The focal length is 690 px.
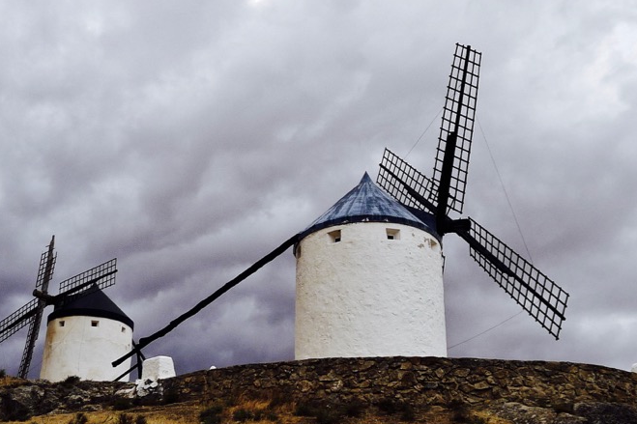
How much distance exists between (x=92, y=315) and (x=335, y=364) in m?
18.7

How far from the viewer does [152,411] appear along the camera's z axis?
18.3 meters

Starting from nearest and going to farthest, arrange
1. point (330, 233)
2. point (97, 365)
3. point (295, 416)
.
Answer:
point (295, 416) < point (330, 233) < point (97, 365)

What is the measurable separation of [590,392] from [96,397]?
14085 mm

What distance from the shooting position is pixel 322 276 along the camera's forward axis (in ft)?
72.8

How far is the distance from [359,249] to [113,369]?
17.1 metres

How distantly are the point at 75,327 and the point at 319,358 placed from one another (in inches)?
710

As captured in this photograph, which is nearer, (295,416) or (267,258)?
(295,416)

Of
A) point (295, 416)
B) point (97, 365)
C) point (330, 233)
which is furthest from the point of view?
point (97, 365)

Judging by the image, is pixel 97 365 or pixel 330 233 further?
pixel 97 365

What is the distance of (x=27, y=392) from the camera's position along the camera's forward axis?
2048 cm

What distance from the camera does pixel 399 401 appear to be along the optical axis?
58.0ft

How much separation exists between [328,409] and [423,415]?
2.43 meters

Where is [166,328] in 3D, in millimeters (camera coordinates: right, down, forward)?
(-6248, 4904, 28695)

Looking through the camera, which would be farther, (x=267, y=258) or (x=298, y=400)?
(x=267, y=258)

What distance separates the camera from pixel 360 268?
21.7m

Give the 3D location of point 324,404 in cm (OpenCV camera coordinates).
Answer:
(17, 506, 1802)

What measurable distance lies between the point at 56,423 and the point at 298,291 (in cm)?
885

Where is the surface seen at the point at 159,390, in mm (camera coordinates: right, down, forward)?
(-4653, 5318, 20469)

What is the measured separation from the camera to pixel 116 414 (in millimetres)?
17777

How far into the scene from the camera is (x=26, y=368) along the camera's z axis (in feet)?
120

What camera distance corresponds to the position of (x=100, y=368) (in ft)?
107

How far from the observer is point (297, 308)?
22897mm
